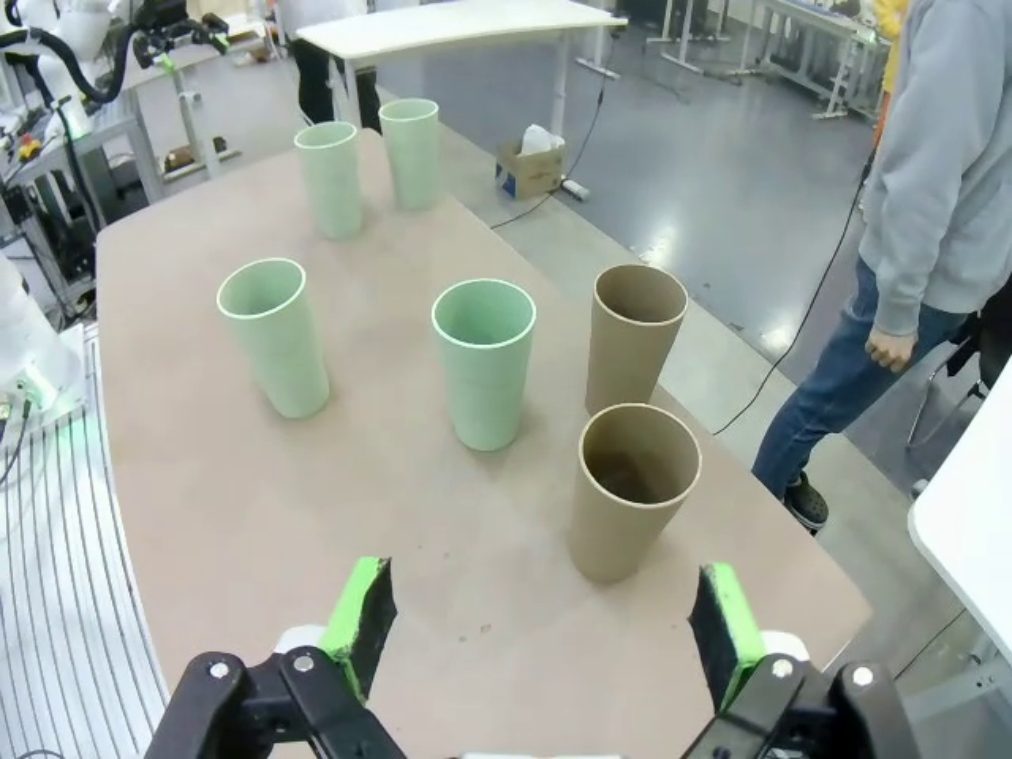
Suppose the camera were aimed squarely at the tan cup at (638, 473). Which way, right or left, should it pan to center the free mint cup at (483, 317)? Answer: left
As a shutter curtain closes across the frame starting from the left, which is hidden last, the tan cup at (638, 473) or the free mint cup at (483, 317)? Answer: the tan cup
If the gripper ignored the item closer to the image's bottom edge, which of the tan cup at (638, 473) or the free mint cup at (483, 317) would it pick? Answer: the free mint cup
